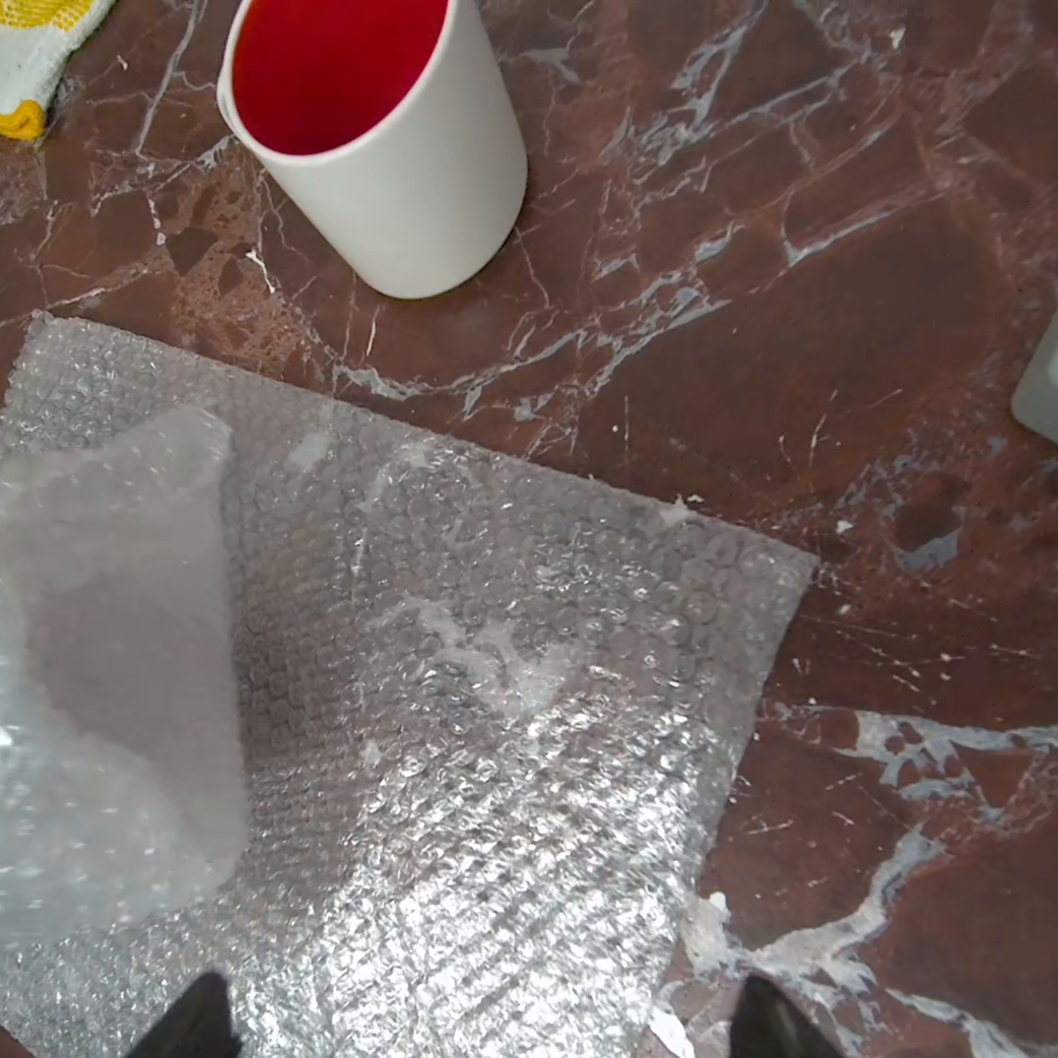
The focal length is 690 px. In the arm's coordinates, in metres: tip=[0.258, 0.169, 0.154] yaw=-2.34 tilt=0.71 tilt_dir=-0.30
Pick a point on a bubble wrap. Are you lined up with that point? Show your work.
Bubble wrap: at (508, 637)
Going straight down, the gripper lands at: (637, 845)
Error right in the image ≈ -0.046 m
Error up in the image ≈ 0.067 m
Image right, in the arm's axes = (cos(yaw), sin(yaw)) = (cos(-2.34), sin(-2.34)) = (-0.696, -0.718)
Image up, in the arm's axes = (-sin(yaw), cos(yaw)) = (0.718, -0.696)
Move = error right · image right + error up · image up = -0.046 · (-0.696, -0.718) + 0.067 · (0.718, -0.696) = (0.080, -0.014) m
Goal = tip + move = (0.258, 0.169) + (0.080, -0.014) = (0.338, 0.155) m
Distance to move = √(0.080² + (-0.014)²) = 0.081 m
Lined up (within 0.02 m)? 0.081 ≥ 0.02, so no
